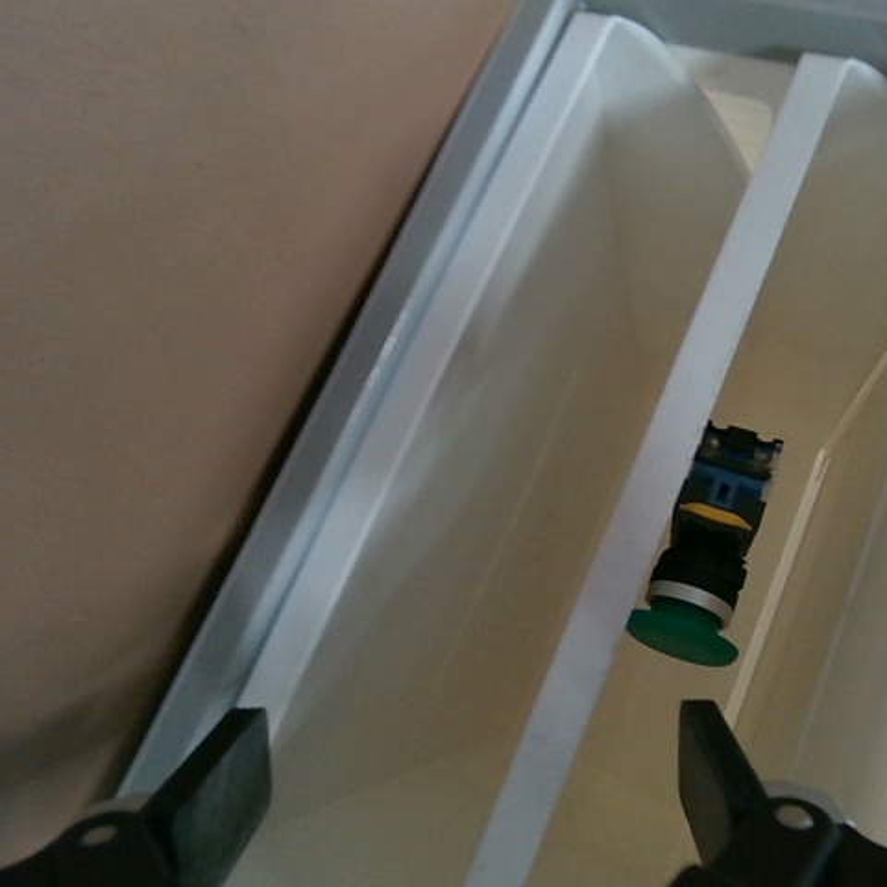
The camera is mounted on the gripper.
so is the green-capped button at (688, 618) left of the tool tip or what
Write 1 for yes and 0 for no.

0

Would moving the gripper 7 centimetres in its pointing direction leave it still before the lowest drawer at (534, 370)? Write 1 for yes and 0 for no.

1

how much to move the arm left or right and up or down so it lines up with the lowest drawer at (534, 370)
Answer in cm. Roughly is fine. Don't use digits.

one centimetre to the right; eight centimetres up

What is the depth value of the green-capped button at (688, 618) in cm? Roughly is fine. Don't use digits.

twenty-three centimetres

